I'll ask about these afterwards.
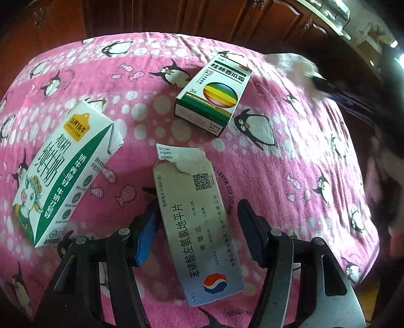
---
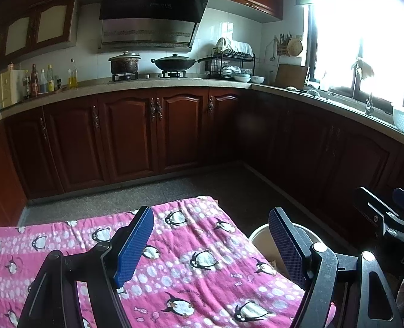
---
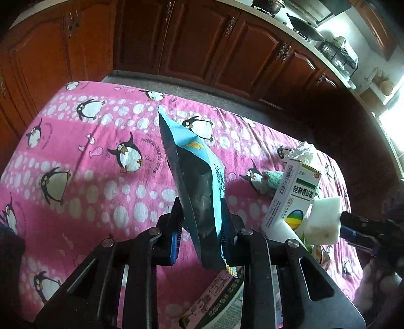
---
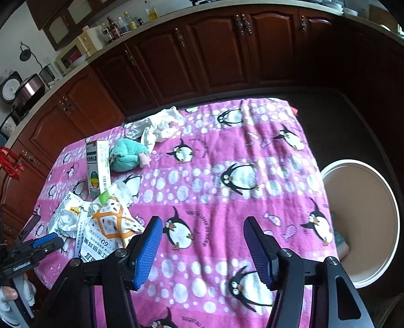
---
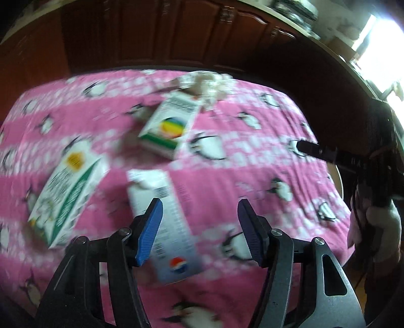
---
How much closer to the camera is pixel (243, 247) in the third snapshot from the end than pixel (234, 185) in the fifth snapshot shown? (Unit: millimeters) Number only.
136

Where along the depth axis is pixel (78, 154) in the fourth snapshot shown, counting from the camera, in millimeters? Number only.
442

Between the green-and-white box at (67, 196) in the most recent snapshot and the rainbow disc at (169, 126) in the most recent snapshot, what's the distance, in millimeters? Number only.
146

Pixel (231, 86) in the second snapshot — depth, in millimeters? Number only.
1361

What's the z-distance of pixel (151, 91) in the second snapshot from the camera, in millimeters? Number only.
1142

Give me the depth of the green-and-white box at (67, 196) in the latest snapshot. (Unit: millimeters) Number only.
113

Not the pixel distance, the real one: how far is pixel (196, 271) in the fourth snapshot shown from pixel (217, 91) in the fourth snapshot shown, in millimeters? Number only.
1279

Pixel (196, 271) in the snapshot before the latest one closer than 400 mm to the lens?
Yep.

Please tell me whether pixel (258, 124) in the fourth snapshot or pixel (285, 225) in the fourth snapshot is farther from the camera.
pixel (258, 124) in the fourth snapshot

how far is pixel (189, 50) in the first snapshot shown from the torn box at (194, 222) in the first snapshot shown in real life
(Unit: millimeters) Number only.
234

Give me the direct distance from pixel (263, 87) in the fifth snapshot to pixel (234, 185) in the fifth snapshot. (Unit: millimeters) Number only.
306

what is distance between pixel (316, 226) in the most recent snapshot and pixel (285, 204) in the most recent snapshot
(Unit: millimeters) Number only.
80

